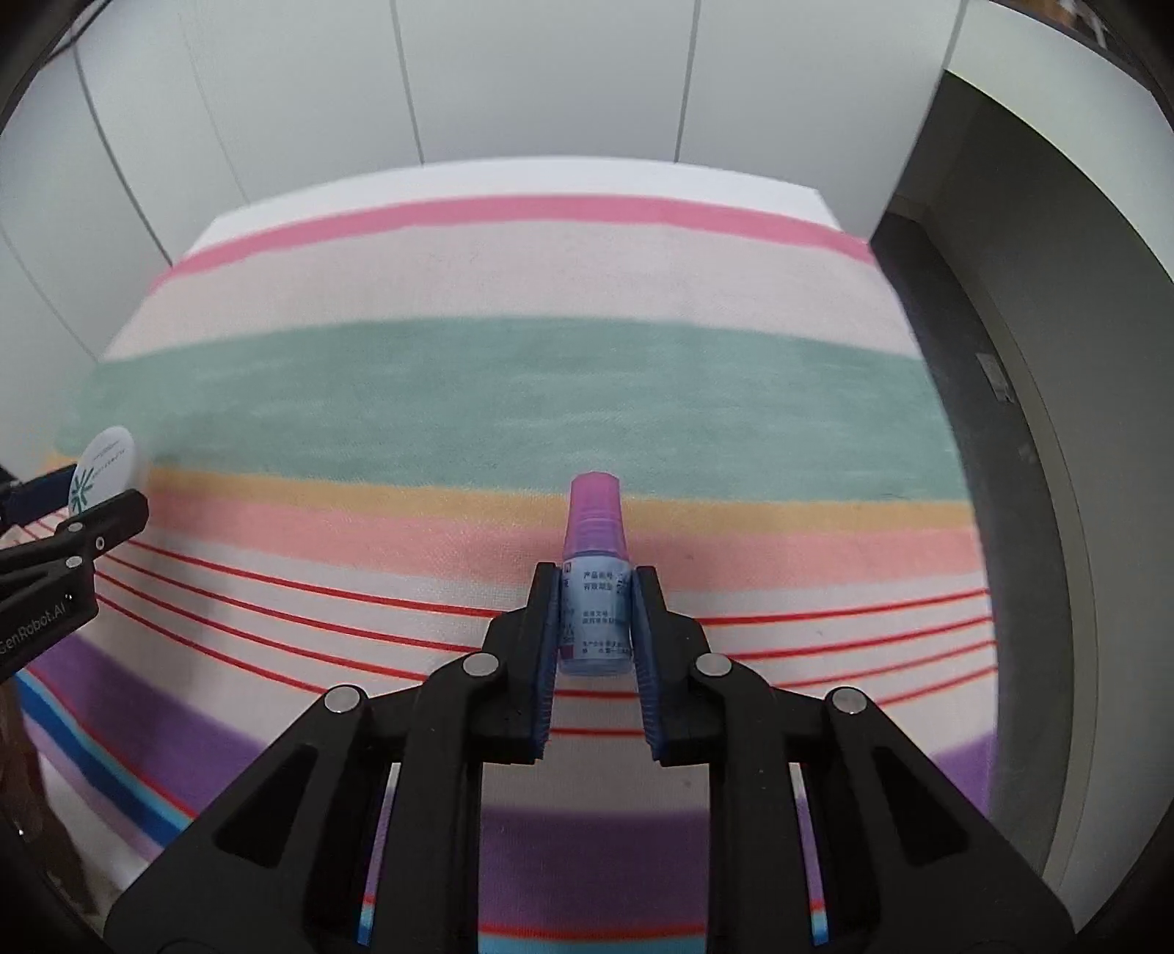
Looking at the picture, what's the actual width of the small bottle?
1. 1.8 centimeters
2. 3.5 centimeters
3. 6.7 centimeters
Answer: 1
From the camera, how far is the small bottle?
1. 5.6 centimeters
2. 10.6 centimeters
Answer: 2
